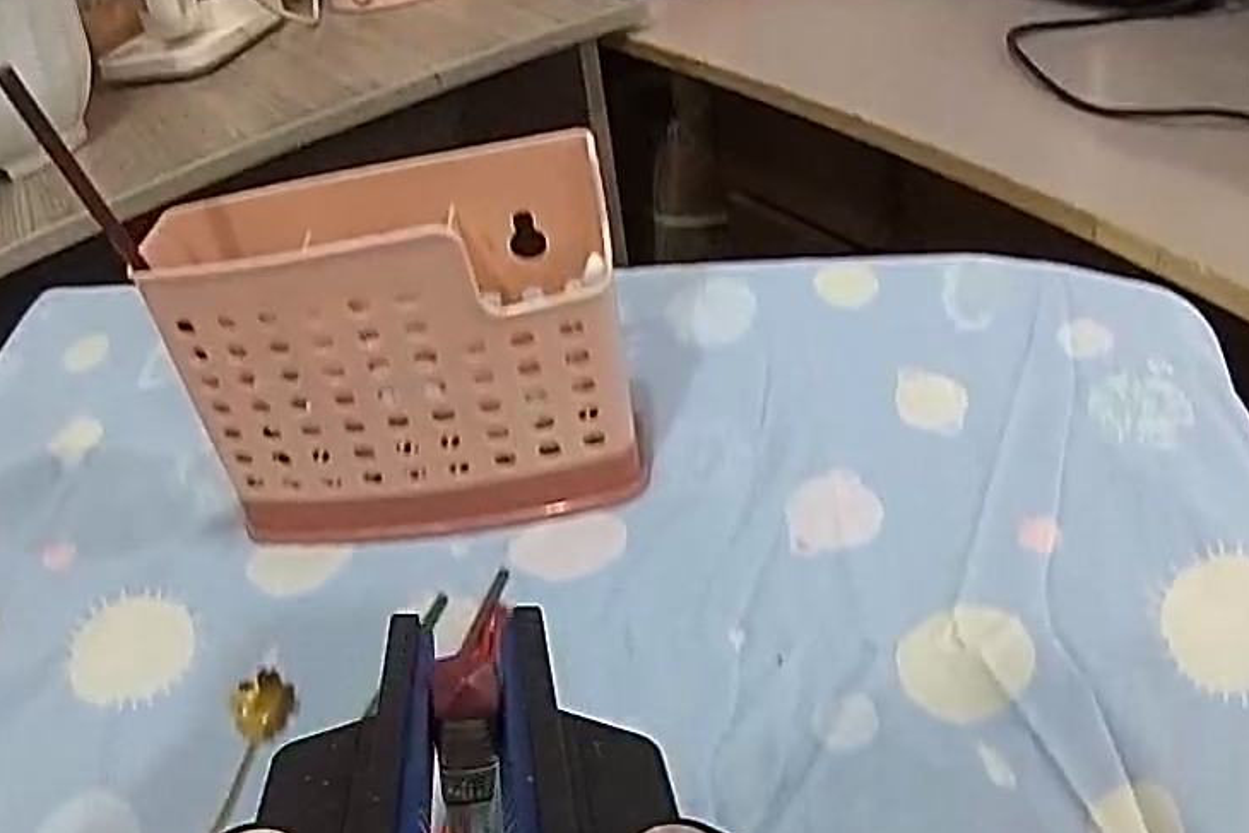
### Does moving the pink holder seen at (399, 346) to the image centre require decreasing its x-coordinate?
No.

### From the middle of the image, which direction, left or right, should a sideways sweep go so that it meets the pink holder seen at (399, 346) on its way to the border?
Left.

